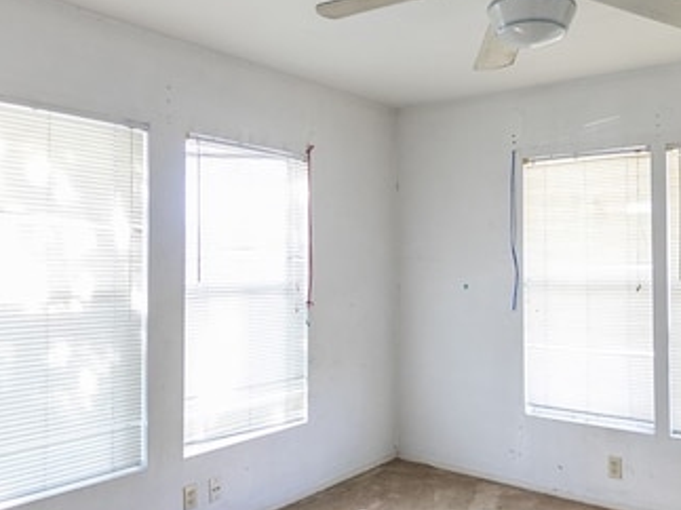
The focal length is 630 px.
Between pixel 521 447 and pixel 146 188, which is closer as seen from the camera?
pixel 146 188

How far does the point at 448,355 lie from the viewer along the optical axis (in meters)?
4.06

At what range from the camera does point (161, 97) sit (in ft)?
10.1

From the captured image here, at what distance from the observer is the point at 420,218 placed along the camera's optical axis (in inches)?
165

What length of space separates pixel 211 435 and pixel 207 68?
1.83 m

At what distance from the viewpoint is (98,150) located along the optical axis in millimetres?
2866

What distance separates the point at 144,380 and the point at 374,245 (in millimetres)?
1729

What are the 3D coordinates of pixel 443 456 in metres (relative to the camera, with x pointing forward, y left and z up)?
(4.07, -0.69, -1.32)

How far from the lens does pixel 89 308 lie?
2.83m

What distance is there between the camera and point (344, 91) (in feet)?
12.9

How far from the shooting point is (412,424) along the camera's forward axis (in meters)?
4.25

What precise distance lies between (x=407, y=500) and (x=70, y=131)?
2.53 metres

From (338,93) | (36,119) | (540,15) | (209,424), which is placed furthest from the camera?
(338,93)

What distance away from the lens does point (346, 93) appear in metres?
3.95

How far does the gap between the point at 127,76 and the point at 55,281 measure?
3.10 ft

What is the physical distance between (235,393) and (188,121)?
4.55ft

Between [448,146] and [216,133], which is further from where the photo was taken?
[448,146]

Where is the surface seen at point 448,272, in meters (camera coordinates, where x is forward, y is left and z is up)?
(4.06, -0.72, -0.12)

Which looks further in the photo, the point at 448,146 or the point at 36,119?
the point at 448,146

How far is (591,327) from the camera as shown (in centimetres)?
340

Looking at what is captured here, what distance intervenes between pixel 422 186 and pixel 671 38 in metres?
1.83

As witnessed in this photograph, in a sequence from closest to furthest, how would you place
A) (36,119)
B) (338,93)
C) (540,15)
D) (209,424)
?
(540,15), (36,119), (209,424), (338,93)

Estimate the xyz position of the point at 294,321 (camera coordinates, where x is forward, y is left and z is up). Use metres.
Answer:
(3.67, 0.24, -0.38)
